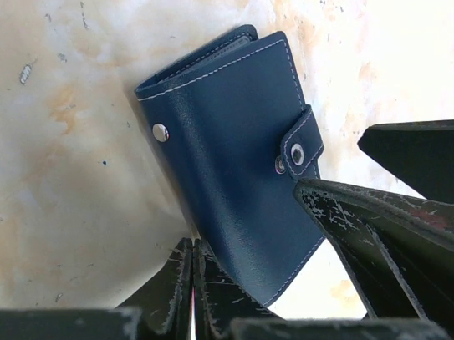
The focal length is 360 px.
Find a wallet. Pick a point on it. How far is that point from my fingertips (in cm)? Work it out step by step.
Where the fingertips would meet: at (192, 247), depth ≈ 14.9 cm
Wallet: at (229, 116), depth ≈ 13.8 cm
Ahead = object depth - fingertip depth = 13.8 - 14.9 = -1.1 cm
Right of the fingertips ≈ 1.4 cm
Down from the fingertips ≈ -5.1 cm
Total distance = √(ahead² + right² + down²) = √((-1.1)² + 1.4² + (-5.1)²) = 5.4 cm
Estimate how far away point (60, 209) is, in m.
0.119
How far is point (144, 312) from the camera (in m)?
0.078
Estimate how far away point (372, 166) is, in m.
0.256
